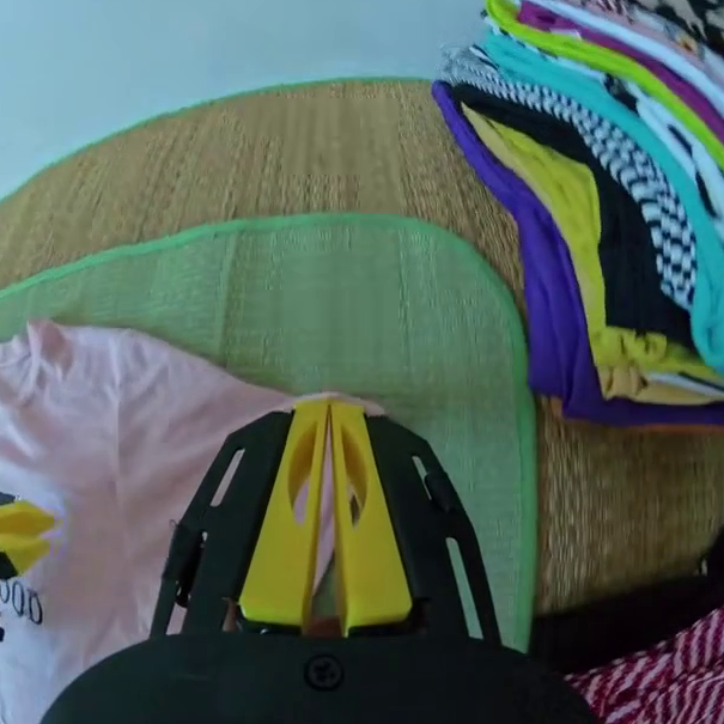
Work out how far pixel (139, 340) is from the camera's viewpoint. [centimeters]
around 26.5 cm
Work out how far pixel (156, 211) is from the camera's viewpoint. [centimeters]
around 33.8 cm
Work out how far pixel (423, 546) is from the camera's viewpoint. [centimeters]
around 6.7 cm
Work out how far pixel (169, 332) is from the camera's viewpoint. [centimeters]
around 27.4 cm
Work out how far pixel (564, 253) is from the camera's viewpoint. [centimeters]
around 20.8 cm
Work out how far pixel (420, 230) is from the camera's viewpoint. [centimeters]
around 30.1 cm
